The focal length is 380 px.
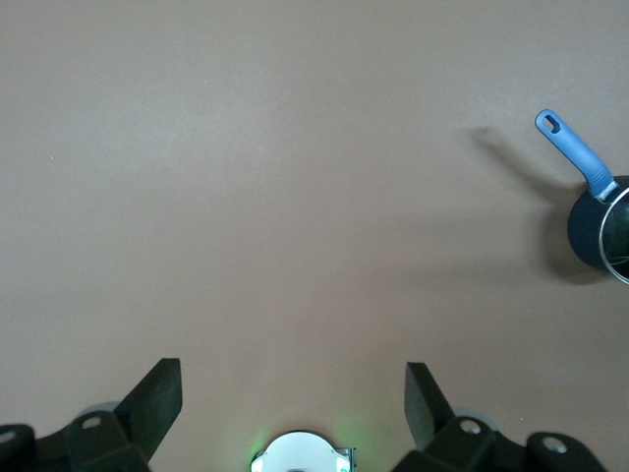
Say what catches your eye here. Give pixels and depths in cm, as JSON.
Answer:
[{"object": "pot", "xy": [594, 231], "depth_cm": 57.5}]

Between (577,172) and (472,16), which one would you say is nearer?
(472,16)

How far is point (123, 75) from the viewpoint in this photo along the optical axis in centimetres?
60.5

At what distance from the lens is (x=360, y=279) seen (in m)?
0.66

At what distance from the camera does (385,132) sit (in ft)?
2.03

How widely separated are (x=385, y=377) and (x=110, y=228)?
21.82 inches

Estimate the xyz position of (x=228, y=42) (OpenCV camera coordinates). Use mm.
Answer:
(-140, -310, 595)

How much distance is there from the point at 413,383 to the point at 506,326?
630 mm

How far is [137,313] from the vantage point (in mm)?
679

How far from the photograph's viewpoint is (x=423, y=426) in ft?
0.42

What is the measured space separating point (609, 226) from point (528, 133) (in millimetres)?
196

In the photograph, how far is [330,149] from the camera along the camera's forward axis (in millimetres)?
623

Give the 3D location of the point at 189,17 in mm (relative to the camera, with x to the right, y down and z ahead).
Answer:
(-200, -347, 588)

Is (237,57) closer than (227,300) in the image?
Yes

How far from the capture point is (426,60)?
598 mm

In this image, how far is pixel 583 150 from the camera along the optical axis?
20.64 inches

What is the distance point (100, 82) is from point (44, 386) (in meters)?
0.56
